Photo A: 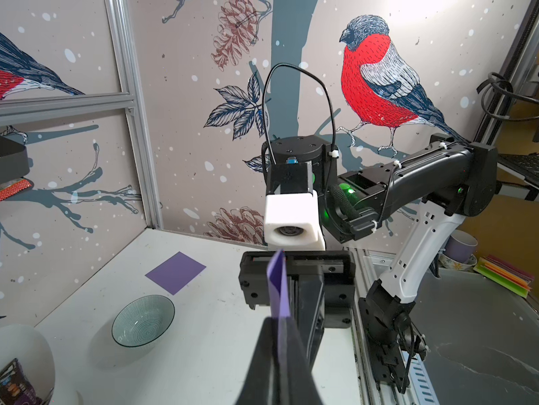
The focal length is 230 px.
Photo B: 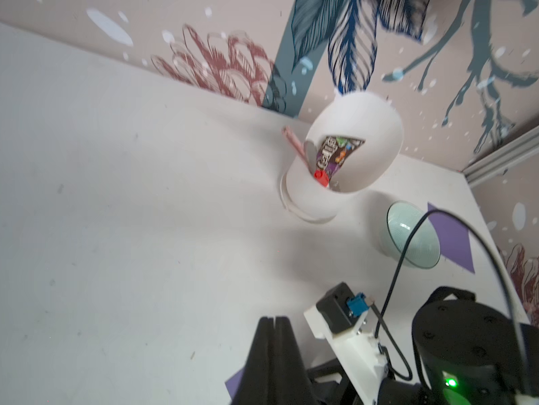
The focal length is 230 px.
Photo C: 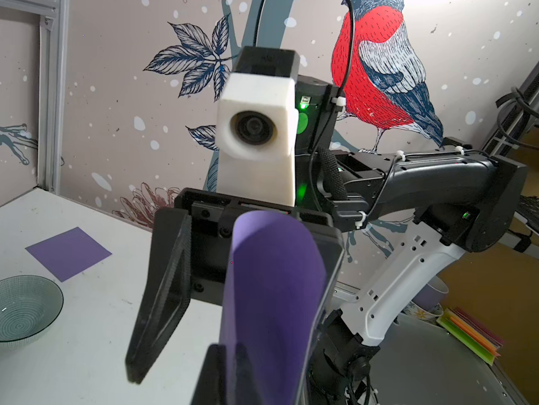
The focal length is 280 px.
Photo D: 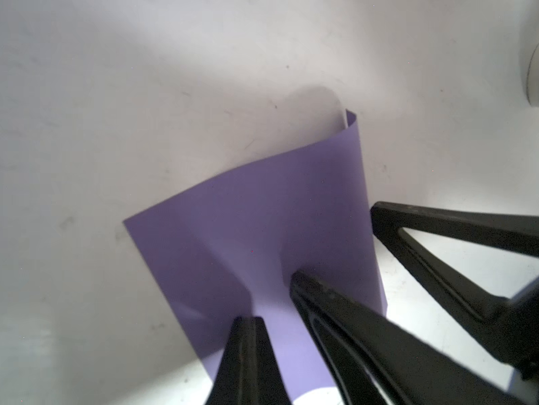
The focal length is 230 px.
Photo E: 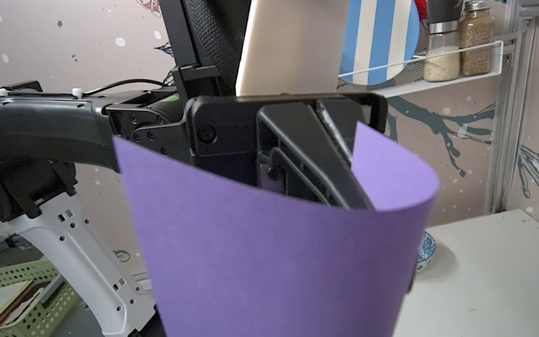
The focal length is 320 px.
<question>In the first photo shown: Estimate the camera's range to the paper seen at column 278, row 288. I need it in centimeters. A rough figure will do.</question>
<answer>around 10 cm</answer>
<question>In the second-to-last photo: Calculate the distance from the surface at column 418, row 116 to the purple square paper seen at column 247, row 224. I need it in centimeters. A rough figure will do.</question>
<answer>around 10 cm</answer>
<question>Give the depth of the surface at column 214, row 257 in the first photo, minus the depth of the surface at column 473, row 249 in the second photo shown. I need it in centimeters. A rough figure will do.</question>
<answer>25 cm</answer>
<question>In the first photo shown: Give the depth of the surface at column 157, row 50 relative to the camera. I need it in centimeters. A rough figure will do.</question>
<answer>around 66 cm</answer>
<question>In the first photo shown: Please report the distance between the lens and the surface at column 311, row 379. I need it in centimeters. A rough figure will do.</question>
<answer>around 7 cm</answer>
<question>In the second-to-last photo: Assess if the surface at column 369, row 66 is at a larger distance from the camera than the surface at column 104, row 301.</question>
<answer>yes</answer>
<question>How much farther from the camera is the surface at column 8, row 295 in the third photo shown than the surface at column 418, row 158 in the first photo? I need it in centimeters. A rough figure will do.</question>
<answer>6 cm</answer>
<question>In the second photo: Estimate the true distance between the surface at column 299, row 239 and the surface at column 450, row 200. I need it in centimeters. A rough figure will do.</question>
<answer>around 46 cm</answer>
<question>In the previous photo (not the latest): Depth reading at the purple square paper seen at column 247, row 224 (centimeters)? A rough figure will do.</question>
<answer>around 8 cm</answer>
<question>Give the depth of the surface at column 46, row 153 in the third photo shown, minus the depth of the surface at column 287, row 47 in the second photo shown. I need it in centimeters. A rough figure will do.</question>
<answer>27 cm</answer>
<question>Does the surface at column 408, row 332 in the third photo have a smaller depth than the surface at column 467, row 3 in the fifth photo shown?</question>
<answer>no</answer>
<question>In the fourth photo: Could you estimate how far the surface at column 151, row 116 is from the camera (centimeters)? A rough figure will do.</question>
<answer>around 6 cm</answer>
